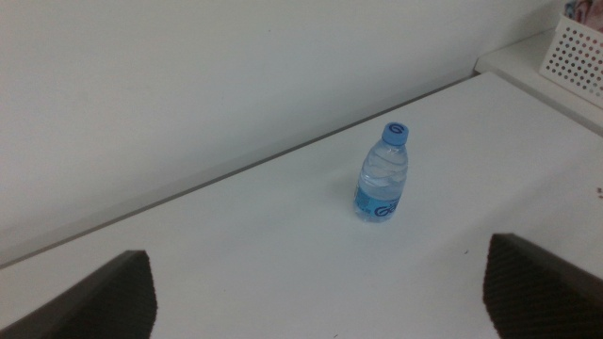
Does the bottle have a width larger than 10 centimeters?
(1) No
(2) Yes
(1) No
